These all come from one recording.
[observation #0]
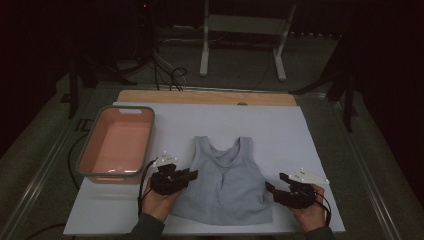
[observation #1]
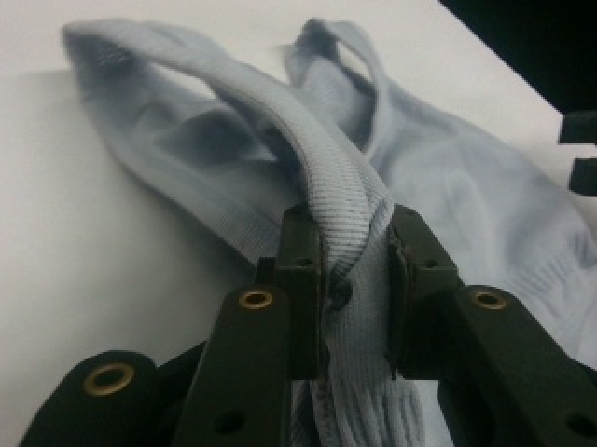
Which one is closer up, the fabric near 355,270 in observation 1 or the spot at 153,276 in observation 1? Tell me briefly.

The nearer one is the fabric near 355,270 in observation 1.

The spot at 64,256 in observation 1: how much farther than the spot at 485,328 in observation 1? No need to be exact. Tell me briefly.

My estimate is 4 inches.

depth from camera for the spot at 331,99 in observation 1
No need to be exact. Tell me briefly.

Around 10 inches.

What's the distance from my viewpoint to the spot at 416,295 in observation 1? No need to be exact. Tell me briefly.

Somewhere near 3 inches.

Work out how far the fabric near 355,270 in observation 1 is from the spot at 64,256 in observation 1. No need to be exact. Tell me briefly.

My estimate is 5 inches.

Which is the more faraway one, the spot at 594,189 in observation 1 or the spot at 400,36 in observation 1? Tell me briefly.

The spot at 400,36 in observation 1.

